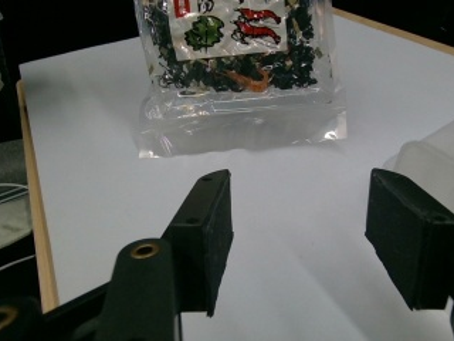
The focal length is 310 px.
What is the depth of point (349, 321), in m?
0.175
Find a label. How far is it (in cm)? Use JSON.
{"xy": [217, 27], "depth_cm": 27.0}
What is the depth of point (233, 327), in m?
0.174
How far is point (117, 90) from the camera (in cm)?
37.9
